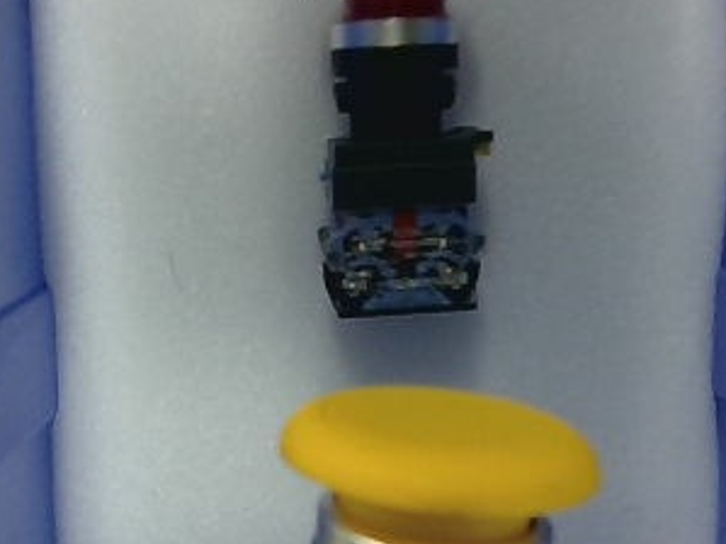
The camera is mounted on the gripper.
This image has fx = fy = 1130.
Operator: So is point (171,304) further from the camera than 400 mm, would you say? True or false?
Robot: false
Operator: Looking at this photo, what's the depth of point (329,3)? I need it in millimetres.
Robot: 276 mm
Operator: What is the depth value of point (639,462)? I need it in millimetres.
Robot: 295 mm
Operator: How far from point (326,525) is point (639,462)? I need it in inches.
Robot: 6.7 in
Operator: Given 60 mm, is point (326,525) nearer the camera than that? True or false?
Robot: false
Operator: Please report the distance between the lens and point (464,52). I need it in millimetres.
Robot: 279 mm
